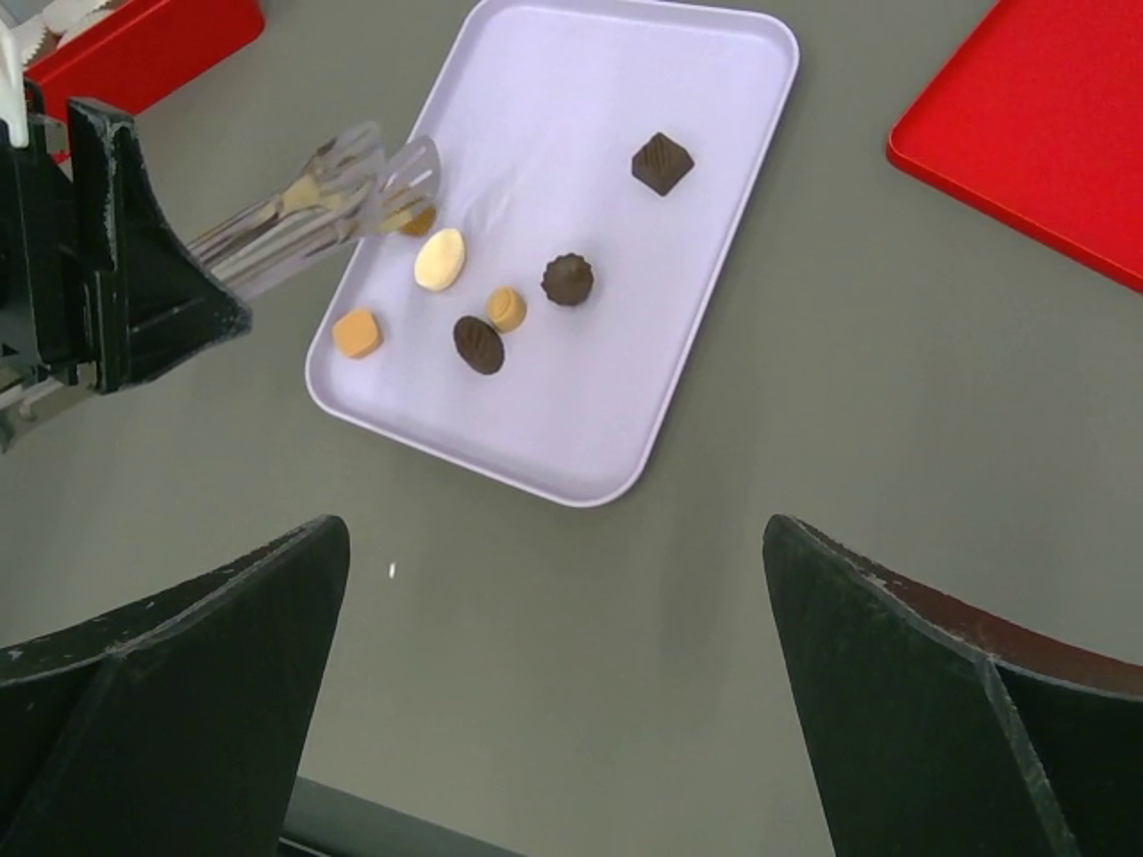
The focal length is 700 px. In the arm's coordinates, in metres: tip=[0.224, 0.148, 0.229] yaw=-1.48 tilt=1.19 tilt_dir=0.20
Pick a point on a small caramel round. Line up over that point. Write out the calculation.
Small caramel round: pixel (359, 338)
Spot straight below the gripper: (674, 602)
Gap right in the image ≈ -0.182 m
Gap up in the image ≈ 0.157 m
Image right, in the arm's axes = (cos(yaw), sin(yaw)) = (cos(-1.48), sin(-1.48)) = (0.091, -0.996)
Image up, in the arm's axes = (-sin(yaw), cos(yaw)) = (0.996, 0.091)
Move = gap right × image right + gap up × image up = -0.182 × (0.091, -0.996) + 0.157 × (0.996, 0.091) = (0.140, 0.196) m
New position = tip + move = (0.224, 0.148) + (0.140, 0.196) = (0.364, 0.344) m
Length of the move = √(0.140² + 0.196²) = 0.241 m
Lined up already (within 0.02 m)? 0.241 ≥ 0.02, so no
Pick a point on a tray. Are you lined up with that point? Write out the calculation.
Tray: pixel (554, 90)
Spot straight below the gripper: (674, 602)
Gap right in the image ≈ -0.061 m
Gap up in the image ≈ 0.315 m
Image right, in the arm's axes = (cos(yaw), sin(yaw)) = (cos(-1.48), sin(-1.48)) = (0.091, -0.996)
Image up, in the arm's axes = (-sin(yaw), cos(yaw)) = (0.996, 0.091)
Move = gap right × image right + gap up × image up = -0.061 × (0.091, -0.996) + 0.315 × (0.996, 0.091) = (0.308, 0.089) m
New position = tip + move = (0.224, 0.148) + (0.308, 0.089) = (0.532, 0.237) m
Length of the move = √(0.308² + 0.089²) = 0.321 m
Lined up (within 0.02 m)? 0.321 ≥ 0.02, so no
